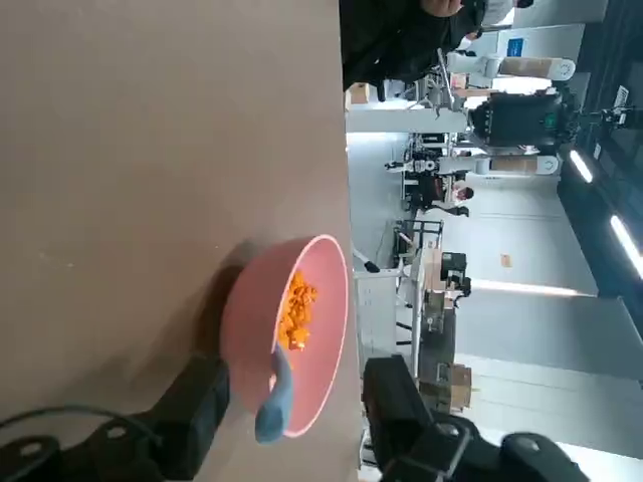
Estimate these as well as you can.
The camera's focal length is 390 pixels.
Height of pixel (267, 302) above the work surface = 5 cm
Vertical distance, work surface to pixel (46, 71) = 0 cm
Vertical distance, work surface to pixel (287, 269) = 5 cm
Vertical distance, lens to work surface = 14 cm
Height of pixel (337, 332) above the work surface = 6 cm
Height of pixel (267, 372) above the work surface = 5 cm
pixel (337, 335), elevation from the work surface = 6 cm
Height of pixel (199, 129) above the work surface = 0 cm
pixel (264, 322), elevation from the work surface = 5 cm
